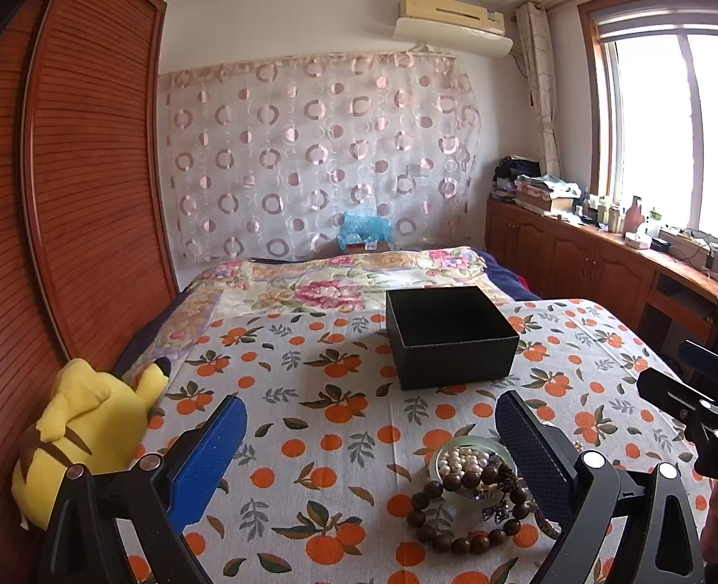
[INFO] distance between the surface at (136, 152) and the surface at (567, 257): 2.11 metres
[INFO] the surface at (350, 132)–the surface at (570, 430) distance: 2.11 metres
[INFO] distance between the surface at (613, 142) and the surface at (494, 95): 0.98 metres
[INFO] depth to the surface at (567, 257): 1.43 metres
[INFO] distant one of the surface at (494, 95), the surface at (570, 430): The surface at (494, 95)
